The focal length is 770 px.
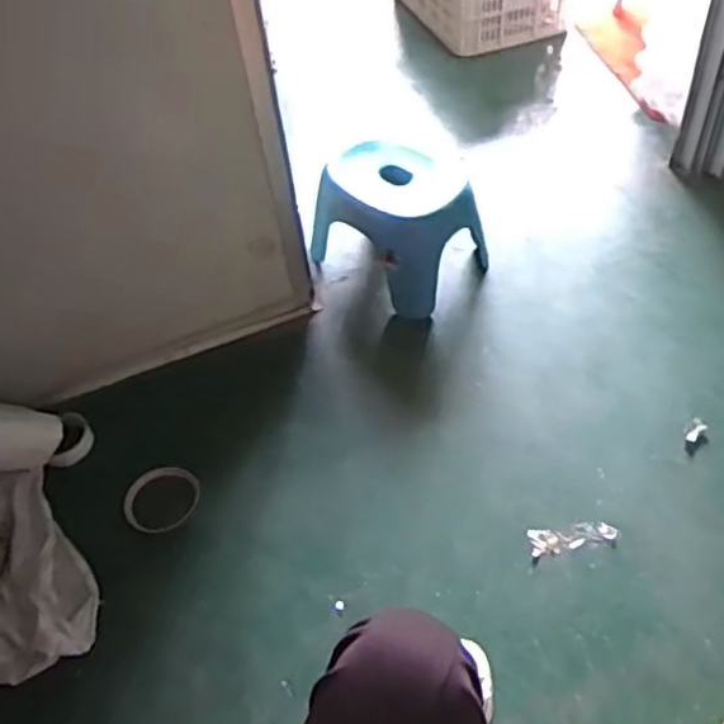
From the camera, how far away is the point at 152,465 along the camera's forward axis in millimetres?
1170

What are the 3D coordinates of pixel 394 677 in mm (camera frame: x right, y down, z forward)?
(22, 212, 516)

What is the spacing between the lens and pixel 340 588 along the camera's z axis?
42.22 inches

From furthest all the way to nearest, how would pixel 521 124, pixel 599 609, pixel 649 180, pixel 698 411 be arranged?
pixel 521 124 > pixel 649 180 > pixel 698 411 > pixel 599 609

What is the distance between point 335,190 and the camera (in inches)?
50.10

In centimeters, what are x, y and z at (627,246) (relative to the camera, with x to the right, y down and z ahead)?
(48.8, -21.3, 139.1)

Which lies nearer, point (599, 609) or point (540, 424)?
point (599, 609)

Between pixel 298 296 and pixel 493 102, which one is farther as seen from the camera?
pixel 493 102

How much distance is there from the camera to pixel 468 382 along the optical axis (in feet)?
4.044

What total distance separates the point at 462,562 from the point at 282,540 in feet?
0.845

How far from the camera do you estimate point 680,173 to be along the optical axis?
149.7 centimetres

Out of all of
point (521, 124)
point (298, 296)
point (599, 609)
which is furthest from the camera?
point (521, 124)

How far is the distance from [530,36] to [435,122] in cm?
29.7

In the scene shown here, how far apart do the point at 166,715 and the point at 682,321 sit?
39.23 inches

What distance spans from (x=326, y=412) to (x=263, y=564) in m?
0.243

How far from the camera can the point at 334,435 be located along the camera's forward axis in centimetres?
116.8

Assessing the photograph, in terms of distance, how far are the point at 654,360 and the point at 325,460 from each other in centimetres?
56.2

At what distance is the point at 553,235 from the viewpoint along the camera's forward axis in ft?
4.631

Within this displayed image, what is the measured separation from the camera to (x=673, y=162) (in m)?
1.492

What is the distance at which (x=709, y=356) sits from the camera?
122.9cm

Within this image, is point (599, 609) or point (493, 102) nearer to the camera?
point (599, 609)

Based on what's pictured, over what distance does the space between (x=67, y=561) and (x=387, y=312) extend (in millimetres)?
622

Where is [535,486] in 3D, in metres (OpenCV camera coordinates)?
(0.256, 0.183, 1.122)
